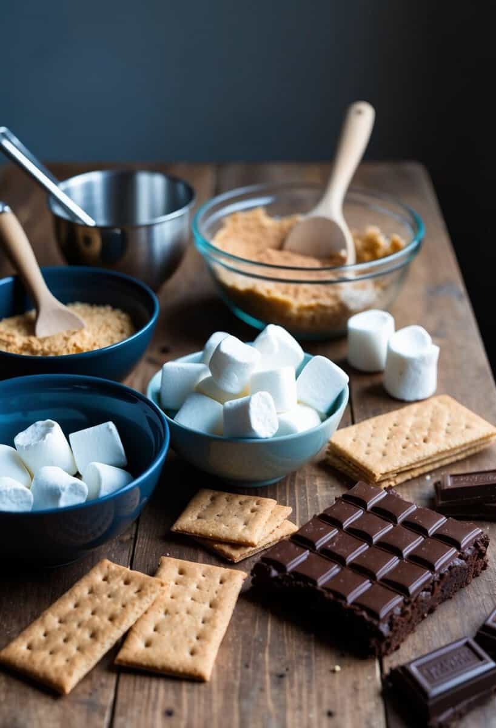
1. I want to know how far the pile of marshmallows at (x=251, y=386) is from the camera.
941mm
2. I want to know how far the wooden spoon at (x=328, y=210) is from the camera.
1214mm
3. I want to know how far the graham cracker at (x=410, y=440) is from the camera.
995mm
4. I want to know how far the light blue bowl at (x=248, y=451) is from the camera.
921mm
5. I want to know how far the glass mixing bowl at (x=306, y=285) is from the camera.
1136mm
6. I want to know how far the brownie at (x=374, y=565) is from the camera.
854mm
